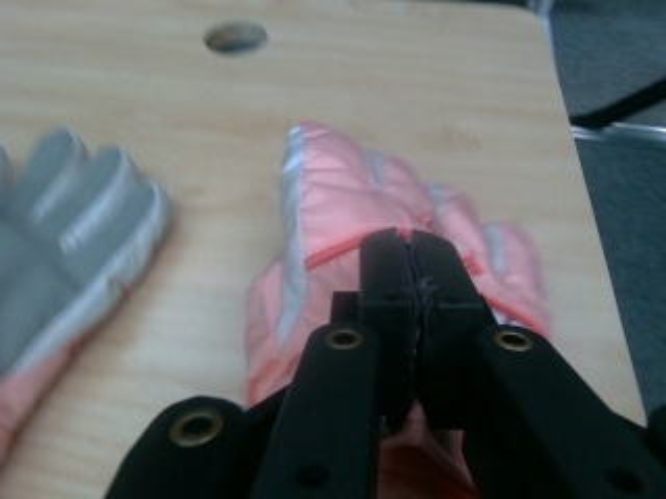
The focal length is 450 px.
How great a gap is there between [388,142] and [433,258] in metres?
0.21

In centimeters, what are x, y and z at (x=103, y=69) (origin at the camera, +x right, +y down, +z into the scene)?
(-16.8, -13.2, 34.0)

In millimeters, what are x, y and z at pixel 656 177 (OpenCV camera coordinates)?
(827, -184, 1104)

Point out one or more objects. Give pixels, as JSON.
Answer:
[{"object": "glove", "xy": [365, 196]}]

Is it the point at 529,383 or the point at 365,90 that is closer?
the point at 529,383

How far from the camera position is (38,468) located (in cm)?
18.1

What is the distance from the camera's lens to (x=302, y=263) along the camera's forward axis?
0.12 m

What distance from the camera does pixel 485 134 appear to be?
0.29 meters

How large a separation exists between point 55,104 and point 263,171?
16.1cm

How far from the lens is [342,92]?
319mm

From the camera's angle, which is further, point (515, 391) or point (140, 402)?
point (140, 402)

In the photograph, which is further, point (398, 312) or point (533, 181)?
point (533, 181)

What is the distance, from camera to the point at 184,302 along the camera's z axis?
223 mm

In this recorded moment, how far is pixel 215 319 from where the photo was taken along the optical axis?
21.7 centimetres

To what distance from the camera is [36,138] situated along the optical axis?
29.6 cm

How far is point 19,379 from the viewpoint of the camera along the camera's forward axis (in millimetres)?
180

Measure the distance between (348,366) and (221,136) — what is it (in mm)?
256
